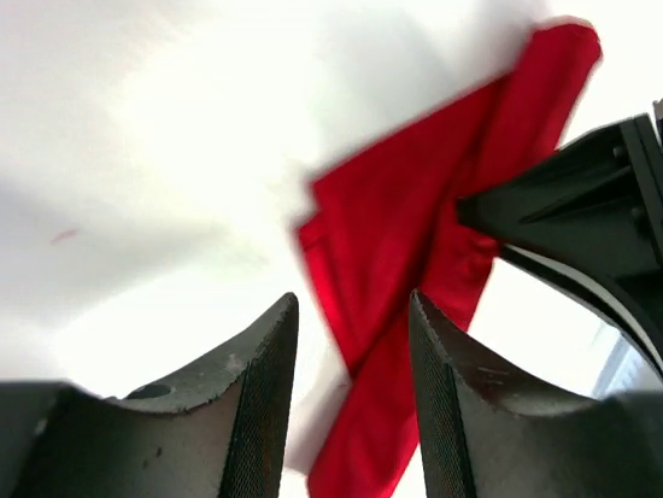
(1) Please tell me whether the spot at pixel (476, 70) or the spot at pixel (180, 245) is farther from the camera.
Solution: The spot at pixel (476, 70)
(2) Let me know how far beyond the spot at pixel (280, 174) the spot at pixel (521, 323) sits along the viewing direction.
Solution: Approx. 129 mm
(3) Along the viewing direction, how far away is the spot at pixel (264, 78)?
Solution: Approx. 165 mm
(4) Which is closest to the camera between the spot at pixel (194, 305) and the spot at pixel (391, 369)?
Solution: The spot at pixel (194, 305)
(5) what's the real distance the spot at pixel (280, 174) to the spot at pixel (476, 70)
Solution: Approx. 115 mm
